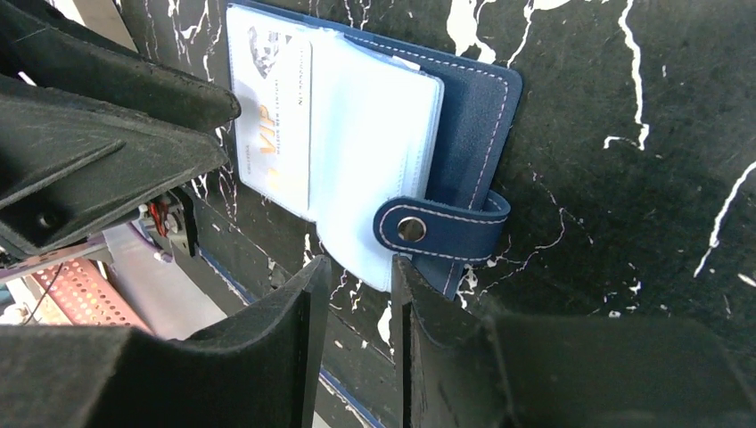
Question: Is the navy card holder near (439,227) less than 0.02 m from where the fingers end? Write 1 for yes and 0 for no.
Answer: 0

